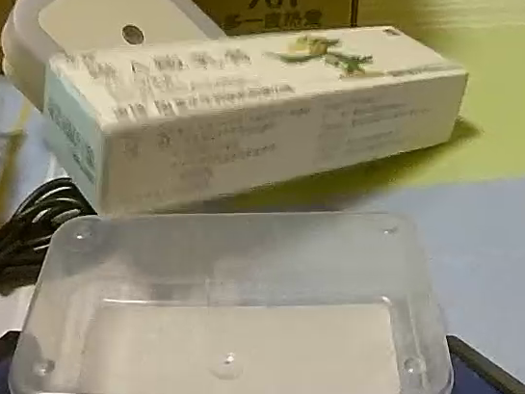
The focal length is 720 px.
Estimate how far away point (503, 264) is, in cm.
19.4
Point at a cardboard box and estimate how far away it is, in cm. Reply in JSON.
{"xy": [150, 126], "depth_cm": 16.7}
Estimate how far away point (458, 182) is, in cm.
22.0
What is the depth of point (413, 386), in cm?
11.2
